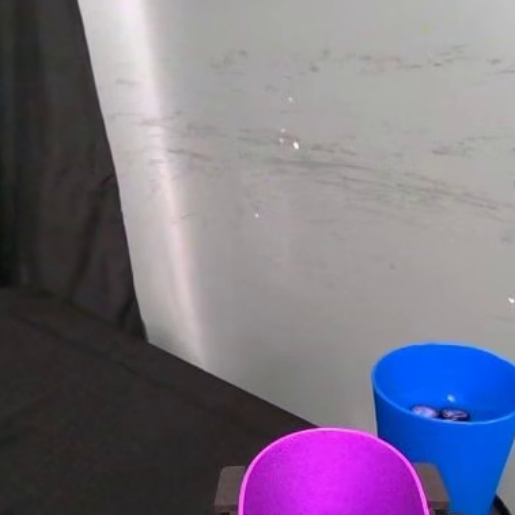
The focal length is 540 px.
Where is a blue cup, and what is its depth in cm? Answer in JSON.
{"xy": [431, 379], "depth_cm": 25.0}
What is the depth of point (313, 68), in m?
0.671
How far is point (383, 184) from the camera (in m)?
0.659
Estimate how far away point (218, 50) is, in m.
0.769
